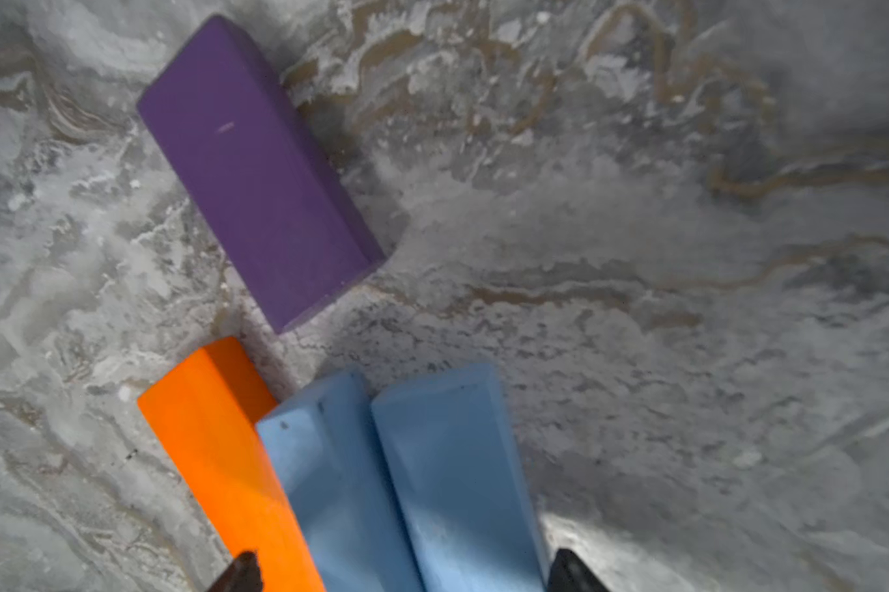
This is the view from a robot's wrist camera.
How much more forward travel do the fingers need to be level with the purple block located at <225, 123>?
Answer:
41 millimetres
How much more forward travel do the fingers need to be level with the light blue block located at <442, 419>?
Answer:
13 millimetres
End effector frame, image vertical: up or down toward the light blue block located at <442, 419>?
Answer:
up
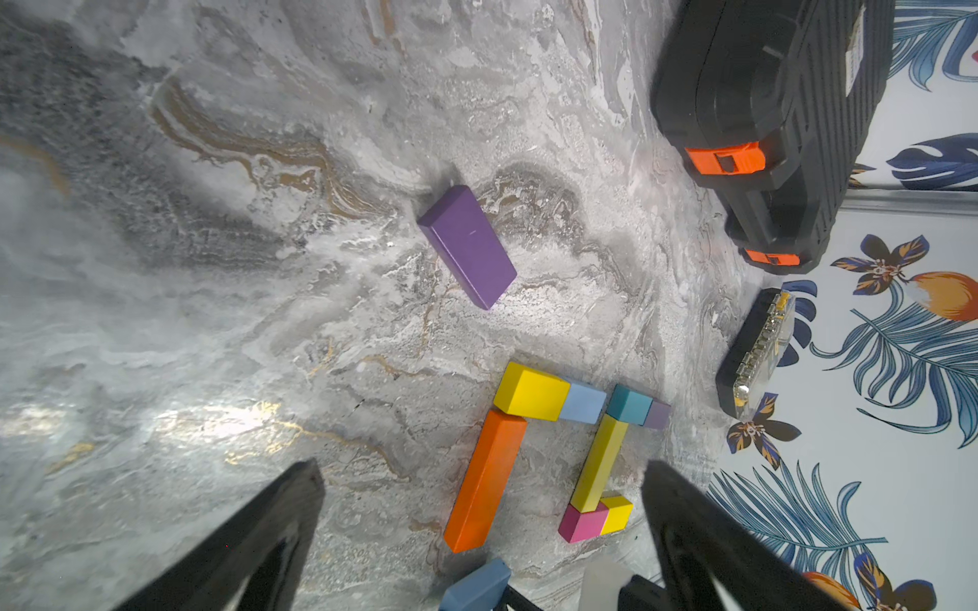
How much more forward travel do the fingers need to be level with the black case located at <752, 66>?
Answer:
185 millimetres
How much more forward travel do the fingers need to be level with the yellow block located at <531, 395>?
Answer:
118 millimetres
End effector frame, image vertical: up or down toward the black case located at <752, 66>?
Answer:
up
